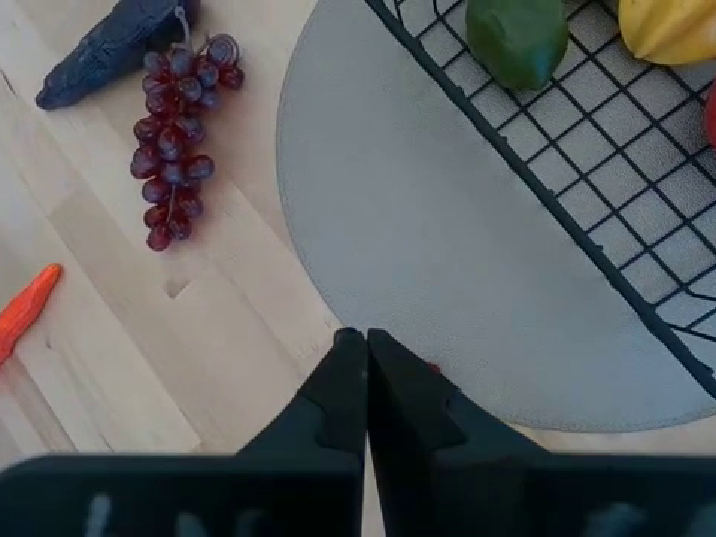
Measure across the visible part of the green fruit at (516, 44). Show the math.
Physical size ≈ 5.7 cm
Edge pixels: (469, 44), (567, 44)
Size in the image = 567 - 469 = 98 px
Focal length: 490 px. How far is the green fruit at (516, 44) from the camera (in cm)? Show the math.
Depth = focal length * physical size / size in the image = 490 * 5.7 / 98 = 28.5 cm
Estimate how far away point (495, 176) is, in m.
0.312
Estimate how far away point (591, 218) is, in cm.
30.0
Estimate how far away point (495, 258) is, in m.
0.308
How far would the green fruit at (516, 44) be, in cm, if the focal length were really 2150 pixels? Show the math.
Depth = focal length * physical size / size in the image = 2150 * 5.7 / 98 = 125.1 cm
